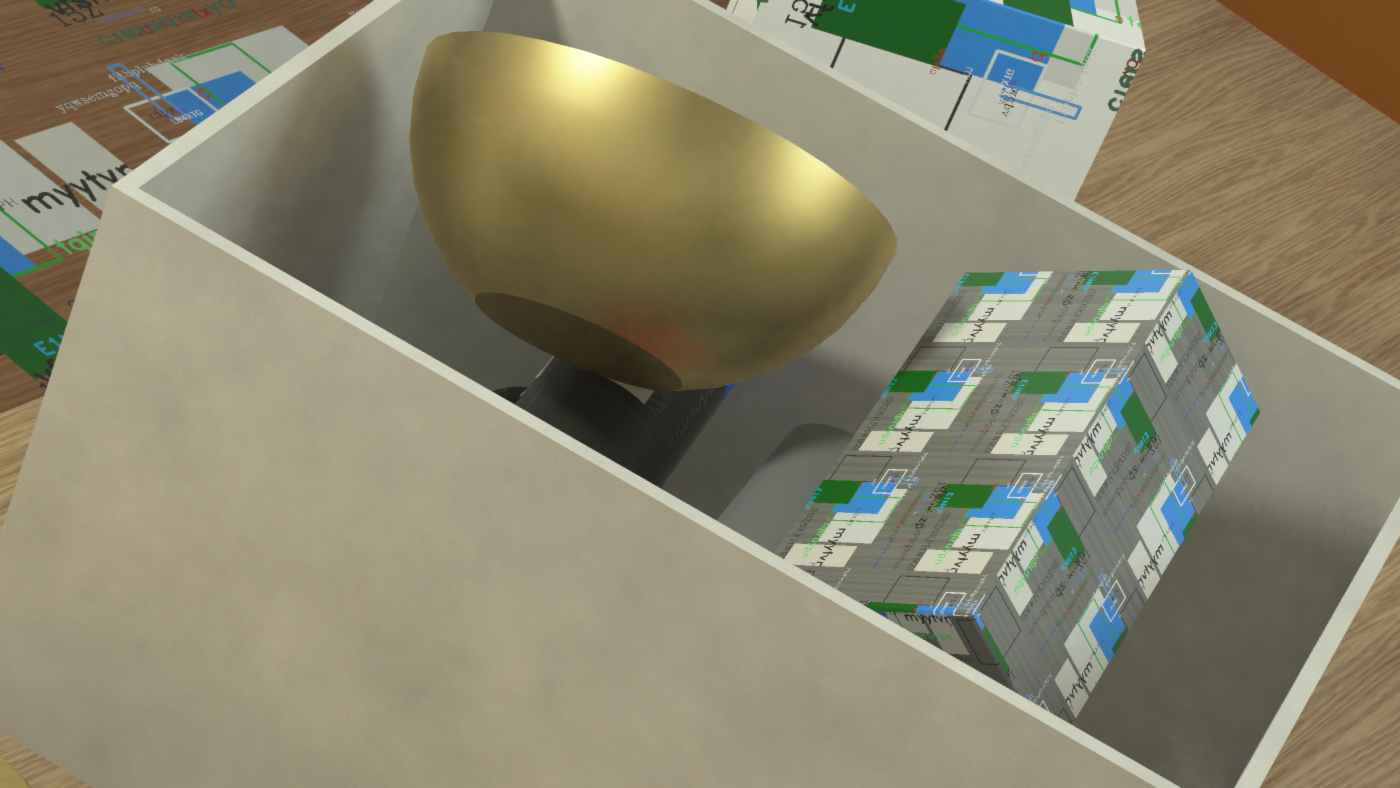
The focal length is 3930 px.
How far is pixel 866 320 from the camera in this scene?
148.7 centimetres

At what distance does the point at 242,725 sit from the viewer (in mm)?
1300

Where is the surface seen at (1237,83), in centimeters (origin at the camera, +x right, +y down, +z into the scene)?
(28.4, -16.4, 207.3)

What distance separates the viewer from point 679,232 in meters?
1.290

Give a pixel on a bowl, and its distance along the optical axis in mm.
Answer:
(632, 216), 1289 mm

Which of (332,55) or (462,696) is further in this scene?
(332,55)

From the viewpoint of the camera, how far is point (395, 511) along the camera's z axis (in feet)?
4.062

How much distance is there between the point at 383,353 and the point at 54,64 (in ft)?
5.838

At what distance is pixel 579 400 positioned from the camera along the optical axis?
1405 millimetres

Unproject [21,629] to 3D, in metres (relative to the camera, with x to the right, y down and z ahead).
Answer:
(-0.228, 0.079, 1.321)

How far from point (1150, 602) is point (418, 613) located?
352 millimetres

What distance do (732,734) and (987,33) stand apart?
45.8 centimetres

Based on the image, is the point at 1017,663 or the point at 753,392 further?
the point at 753,392

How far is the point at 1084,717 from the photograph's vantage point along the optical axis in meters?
1.521

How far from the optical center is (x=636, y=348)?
1327 millimetres

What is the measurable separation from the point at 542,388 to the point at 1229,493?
0.259 meters

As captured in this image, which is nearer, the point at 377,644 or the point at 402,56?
the point at 377,644

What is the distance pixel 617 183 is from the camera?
128.6cm
